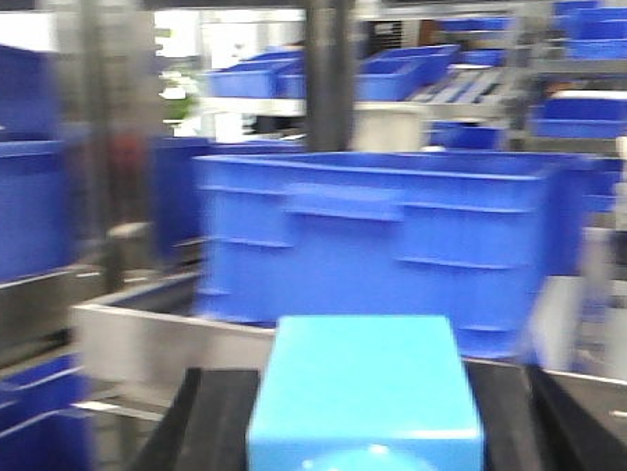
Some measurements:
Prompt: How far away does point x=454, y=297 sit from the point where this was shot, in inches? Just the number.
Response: 23.2

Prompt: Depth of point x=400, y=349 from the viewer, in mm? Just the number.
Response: 107

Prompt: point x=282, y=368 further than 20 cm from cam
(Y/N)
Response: N

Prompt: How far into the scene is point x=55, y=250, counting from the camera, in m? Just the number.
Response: 0.830

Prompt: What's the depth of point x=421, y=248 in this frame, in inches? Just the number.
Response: 23.2

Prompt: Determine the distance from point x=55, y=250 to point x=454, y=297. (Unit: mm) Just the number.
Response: 493

